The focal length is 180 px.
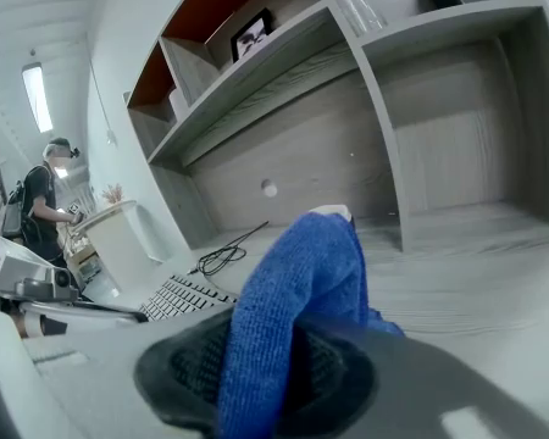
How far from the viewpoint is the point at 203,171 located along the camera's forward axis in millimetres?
587

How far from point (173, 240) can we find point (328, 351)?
1333 millimetres

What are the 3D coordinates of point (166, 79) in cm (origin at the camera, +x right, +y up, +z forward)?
(-32.7, 43.1, 42.4)

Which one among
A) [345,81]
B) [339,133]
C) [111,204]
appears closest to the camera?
[345,81]

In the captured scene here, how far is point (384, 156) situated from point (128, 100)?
72.4 cm

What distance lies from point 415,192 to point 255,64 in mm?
355

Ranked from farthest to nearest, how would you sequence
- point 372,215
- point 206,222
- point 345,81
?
point 206,222
point 372,215
point 345,81

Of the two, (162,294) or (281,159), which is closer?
(162,294)

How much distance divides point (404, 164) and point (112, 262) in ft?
4.772

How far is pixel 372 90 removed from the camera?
16.6 centimetres

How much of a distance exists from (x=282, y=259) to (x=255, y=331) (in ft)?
0.114

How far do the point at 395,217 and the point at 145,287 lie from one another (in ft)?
2.137

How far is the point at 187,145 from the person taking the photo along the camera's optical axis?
53.9cm

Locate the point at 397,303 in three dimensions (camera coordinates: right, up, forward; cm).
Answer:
(13.6, -9.2, 17.5)

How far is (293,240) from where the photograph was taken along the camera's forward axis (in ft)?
0.312

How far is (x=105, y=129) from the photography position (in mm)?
1157

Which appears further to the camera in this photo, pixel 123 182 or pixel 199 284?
pixel 123 182

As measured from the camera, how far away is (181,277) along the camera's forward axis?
35.8cm

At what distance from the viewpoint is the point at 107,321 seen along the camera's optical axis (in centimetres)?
9.1

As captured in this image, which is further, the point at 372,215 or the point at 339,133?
the point at 372,215

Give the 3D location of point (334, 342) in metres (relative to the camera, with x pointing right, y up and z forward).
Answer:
(0.025, -0.050, 0.066)

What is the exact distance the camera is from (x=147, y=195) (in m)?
1.128

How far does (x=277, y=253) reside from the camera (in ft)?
0.301
